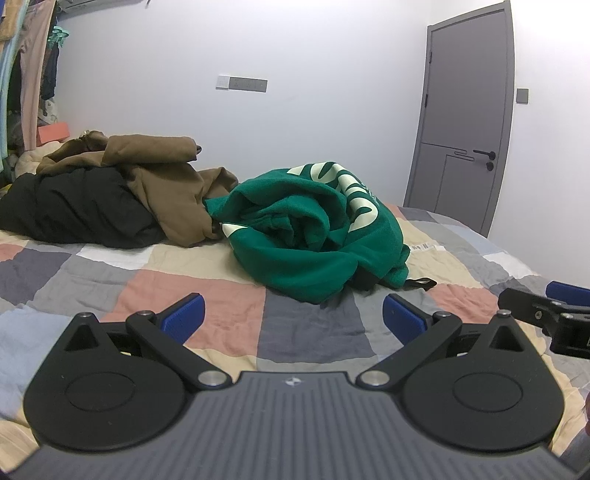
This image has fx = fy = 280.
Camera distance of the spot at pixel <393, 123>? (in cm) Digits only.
203
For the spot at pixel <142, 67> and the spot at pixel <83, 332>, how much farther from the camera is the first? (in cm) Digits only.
137
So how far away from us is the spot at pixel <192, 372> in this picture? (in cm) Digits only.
6
